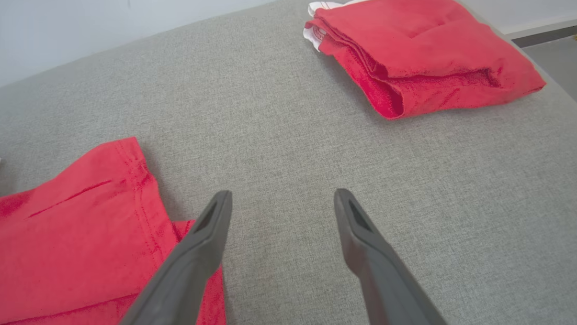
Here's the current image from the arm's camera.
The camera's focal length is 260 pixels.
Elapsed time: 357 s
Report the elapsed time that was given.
The elapsed time given is 357 s.
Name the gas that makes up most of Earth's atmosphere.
Nitrogen makes up most of Earth's atmosphere.
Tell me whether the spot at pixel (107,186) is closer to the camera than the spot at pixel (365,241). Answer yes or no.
no
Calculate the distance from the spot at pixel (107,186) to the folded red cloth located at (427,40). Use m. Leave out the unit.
0.274
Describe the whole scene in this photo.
Folded red fabric lies in two places on a grey, woven-looking surface, one at the lower left and one at the upper right. The one at the upper right has a bit of white material showing at its edge. Two dark gripper fingers reach in from the bottom of the view.
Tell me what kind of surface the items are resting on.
They are resting on a flat grey surface with a woven, fabric-like texture.
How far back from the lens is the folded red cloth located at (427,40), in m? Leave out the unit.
0.208
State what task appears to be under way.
The gripper seems to be folding or sorting pieces of cloth, though the exact step isn't clear.
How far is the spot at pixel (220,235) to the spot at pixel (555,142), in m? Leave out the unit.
0.267
